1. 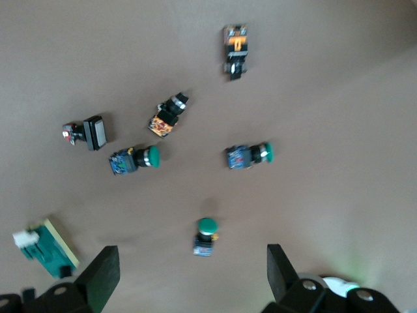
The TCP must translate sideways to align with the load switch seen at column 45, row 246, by 29.0 centimetres to the left.
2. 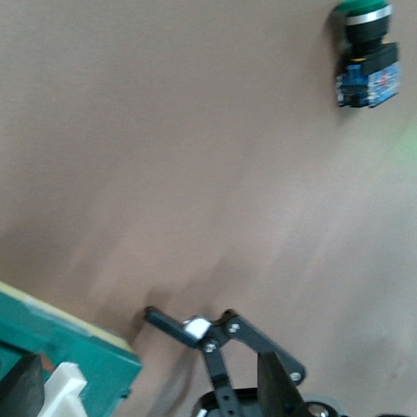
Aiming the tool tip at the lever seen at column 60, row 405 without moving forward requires 3.4 centimetres to the left and 0.7 centimetres down.
